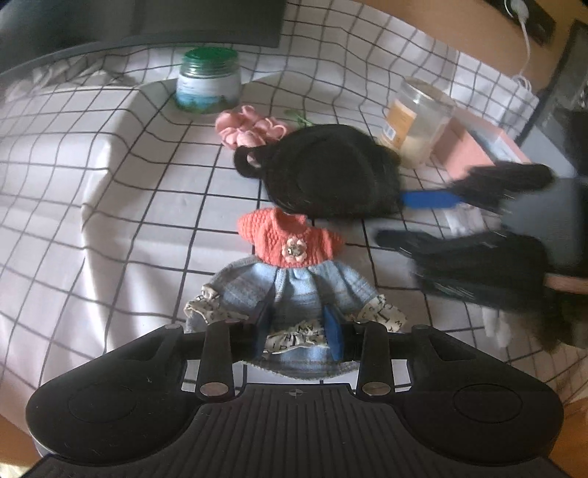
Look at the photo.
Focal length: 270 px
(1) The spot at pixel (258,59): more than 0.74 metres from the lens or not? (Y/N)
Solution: N
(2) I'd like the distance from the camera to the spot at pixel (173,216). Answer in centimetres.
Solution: 20.9
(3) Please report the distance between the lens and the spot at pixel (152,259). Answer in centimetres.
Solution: 18.2
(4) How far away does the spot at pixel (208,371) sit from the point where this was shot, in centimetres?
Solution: 6.6
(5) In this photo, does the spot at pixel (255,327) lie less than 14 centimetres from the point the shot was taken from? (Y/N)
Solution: Y
